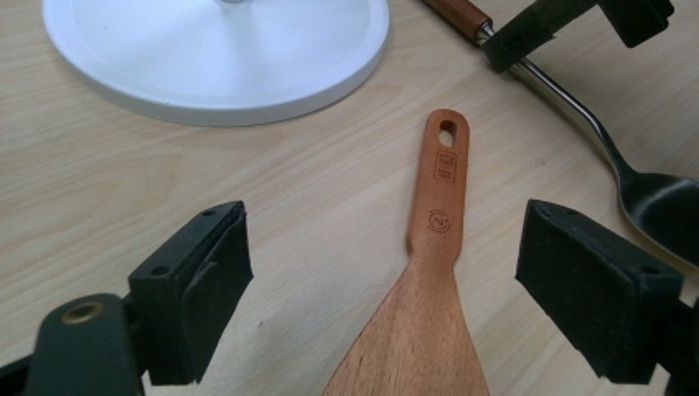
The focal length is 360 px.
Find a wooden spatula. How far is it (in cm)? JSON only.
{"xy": [411, 357], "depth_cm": 13.6}
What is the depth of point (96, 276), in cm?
14.2
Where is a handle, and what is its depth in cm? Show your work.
Pixel: (436, 226)
Edge pixels: (415, 183), (464, 191)
Span in pixels = √((464 − 415)² + (191 − 183)²) = 50 px
Physical span ≈ 2.5 cm
Distance = focal length × physical span ÷ span in pixels = 360 × 2.5 ÷ 50 = 18.0 cm
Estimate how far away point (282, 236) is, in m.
0.162
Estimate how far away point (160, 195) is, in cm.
16.4
